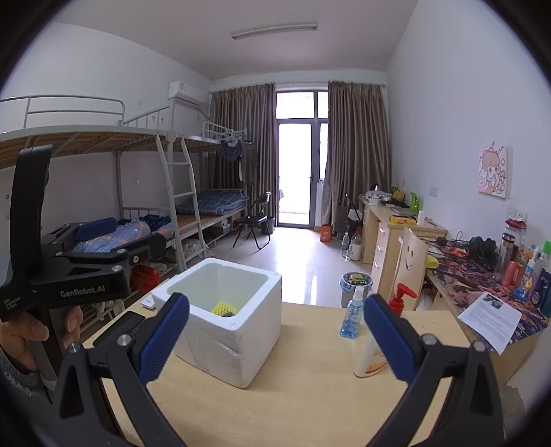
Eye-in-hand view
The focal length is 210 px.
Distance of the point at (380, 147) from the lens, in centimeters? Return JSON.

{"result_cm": 298.2}

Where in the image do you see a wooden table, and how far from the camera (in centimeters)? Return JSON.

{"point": [310, 406], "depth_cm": 25.9}

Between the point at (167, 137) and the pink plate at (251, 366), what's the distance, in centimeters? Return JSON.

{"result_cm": null}

